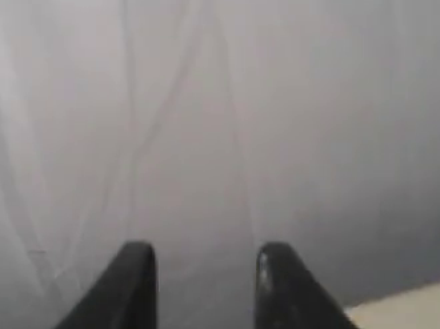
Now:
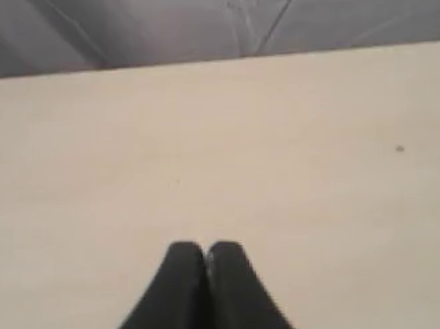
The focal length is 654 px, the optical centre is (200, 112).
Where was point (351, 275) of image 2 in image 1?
out of view
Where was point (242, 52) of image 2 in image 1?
out of view
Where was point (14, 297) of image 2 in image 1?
out of view
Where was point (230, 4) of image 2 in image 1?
[54, 308]
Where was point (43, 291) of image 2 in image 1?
out of view
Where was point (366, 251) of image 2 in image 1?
out of view
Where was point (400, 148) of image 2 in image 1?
out of view
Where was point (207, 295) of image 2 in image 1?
on the gripper
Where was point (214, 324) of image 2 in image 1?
on the gripper
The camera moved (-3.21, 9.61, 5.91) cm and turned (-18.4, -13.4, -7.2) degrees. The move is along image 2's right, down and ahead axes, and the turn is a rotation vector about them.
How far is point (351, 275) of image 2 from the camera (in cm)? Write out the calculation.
Match in image 1: out of view, so can't triangulate
Depth by eye ~ 41.4 cm
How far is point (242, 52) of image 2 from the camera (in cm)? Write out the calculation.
Match in image 1: out of view, so can't triangulate
Depth by eye ~ 89.2 cm
